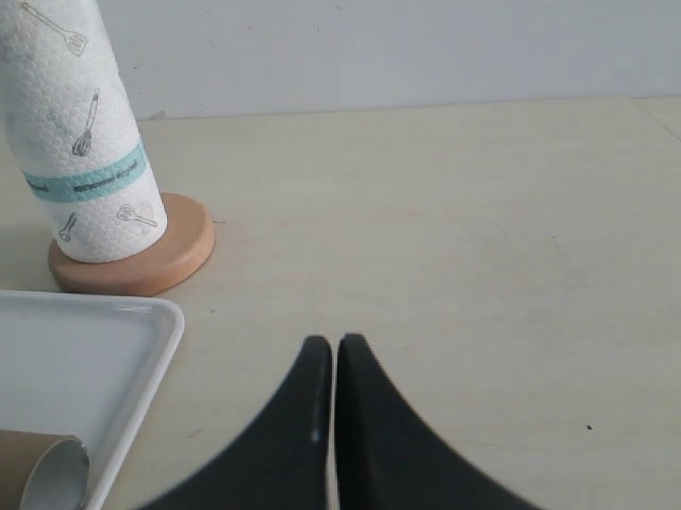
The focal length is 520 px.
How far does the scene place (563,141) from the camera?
1.861 ft

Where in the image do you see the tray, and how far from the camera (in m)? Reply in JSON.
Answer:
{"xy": [96, 360], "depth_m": 0.346}

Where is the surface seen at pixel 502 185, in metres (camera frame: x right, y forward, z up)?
(0.156, 0.500, 0.046)

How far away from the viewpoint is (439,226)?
0.451 meters

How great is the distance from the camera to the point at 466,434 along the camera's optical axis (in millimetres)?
290

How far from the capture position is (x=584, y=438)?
28.5cm

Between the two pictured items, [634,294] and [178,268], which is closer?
[634,294]

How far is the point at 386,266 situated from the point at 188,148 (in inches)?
12.16

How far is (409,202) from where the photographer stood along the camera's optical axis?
48.4 centimetres

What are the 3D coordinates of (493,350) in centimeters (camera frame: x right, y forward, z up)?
(9.9, 33.7, -7.5)

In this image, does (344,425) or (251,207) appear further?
(251,207)

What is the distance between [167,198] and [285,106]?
0.245 meters

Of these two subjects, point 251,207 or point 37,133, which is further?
point 251,207

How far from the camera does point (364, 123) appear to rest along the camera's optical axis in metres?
0.631

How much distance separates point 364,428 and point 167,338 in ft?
0.979

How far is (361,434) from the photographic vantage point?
3.05 inches

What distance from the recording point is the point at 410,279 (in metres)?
0.397

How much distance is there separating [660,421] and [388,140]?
384 millimetres
